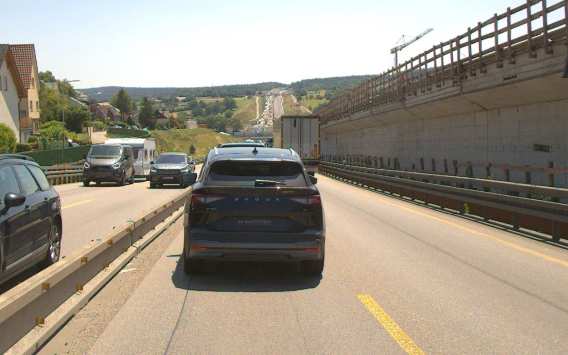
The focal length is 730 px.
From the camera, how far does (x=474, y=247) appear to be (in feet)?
41.1

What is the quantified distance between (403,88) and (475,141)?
8.95 metres

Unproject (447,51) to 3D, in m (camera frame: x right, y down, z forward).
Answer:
(6.70, -4.95, 30.11)

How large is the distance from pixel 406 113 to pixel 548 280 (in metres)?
31.4

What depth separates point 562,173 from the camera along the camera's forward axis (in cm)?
2289

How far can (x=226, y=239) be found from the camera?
844cm

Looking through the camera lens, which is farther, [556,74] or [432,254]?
[556,74]

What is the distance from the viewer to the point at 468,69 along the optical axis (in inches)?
1099

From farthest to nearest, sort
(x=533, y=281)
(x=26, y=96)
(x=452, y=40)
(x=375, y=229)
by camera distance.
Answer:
1. (x=26, y=96)
2. (x=452, y=40)
3. (x=375, y=229)
4. (x=533, y=281)

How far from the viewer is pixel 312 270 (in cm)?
910

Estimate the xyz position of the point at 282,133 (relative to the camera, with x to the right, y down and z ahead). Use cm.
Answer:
(-7, -275, 4762)

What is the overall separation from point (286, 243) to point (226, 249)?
0.69 meters

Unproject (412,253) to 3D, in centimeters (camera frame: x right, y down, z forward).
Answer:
(205, 115, 1174)

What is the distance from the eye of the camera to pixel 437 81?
3188 cm

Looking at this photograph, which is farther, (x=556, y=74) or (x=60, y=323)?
(x=556, y=74)

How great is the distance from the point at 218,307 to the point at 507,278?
413 cm

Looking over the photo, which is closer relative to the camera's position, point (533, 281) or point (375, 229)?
point (533, 281)

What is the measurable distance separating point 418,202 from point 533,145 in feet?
14.8

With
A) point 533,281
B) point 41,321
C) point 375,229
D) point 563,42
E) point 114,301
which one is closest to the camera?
point 41,321

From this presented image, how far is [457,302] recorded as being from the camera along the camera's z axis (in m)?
7.93

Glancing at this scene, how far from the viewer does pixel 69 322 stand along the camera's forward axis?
257 inches

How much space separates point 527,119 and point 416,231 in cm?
1204

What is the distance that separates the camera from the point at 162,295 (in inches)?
312
